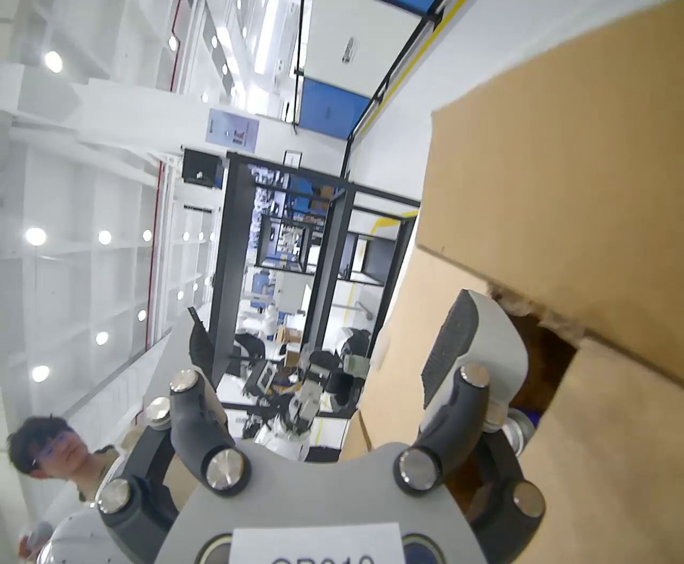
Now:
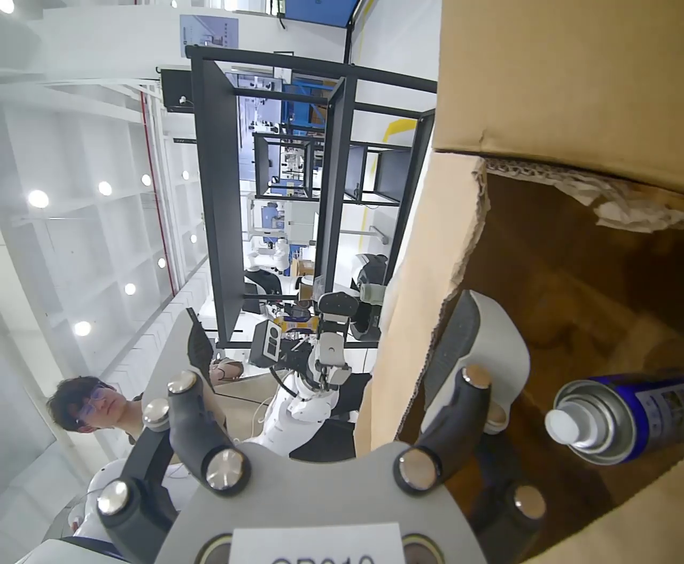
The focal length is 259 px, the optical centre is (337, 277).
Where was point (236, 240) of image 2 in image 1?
[234, 303]
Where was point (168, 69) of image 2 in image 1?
[192, 149]
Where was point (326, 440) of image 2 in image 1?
hidden
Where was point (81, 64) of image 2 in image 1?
[115, 129]
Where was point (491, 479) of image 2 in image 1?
on the gripper
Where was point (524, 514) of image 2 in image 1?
on the gripper
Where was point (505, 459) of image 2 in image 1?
on the gripper
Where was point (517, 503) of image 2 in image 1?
on the gripper
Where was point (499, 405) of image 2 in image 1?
on the gripper
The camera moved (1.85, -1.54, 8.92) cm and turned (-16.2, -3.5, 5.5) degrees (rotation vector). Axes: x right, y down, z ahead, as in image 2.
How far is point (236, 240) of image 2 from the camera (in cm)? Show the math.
Match in image 1: (234, 303)
Lens distortion: small
Corrected for the turn = (234, 303) rotated by (16.2, 3.5, -5.5) degrees = (251, 238)
Shift in x = 251 - 236 = 15 px
Pixels from centre = 251 - 337 = -86 px
Depth = (focal length × move right - pixels from centre × move ahead) / shift = (259 × 1.85 - (-86) × 8.92) / 15 = (479.15 - (-767.12)) / 15 = 1246.27 / 15 = 83.1 cm
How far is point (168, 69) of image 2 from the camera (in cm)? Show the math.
Match in image 1: (192, 149)
Lens distortion: too large to triangulate
Estimated depth ≈ 261.0 cm
